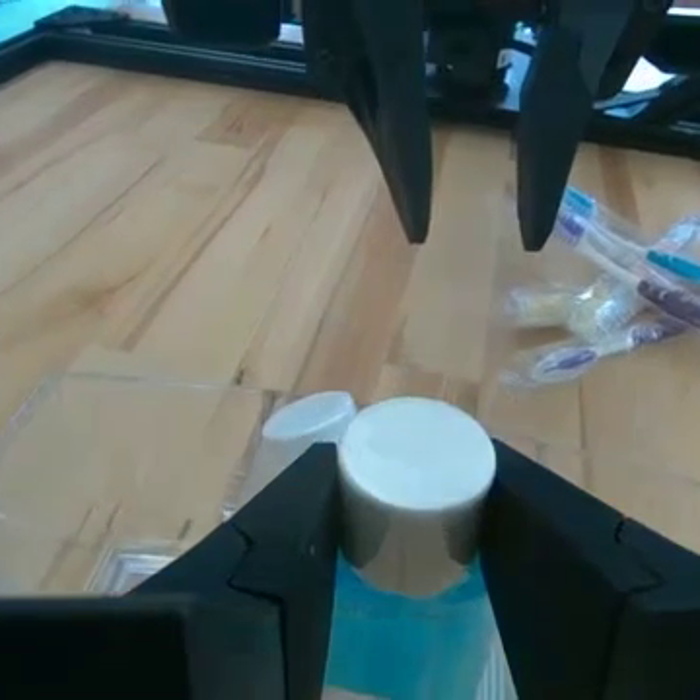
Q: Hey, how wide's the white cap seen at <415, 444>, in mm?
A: 19 millimetres
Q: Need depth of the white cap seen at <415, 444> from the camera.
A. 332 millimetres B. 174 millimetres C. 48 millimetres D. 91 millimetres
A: D. 91 millimetres
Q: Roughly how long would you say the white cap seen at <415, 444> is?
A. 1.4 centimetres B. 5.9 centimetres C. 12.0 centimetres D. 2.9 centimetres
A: D. 2.9 centimetres
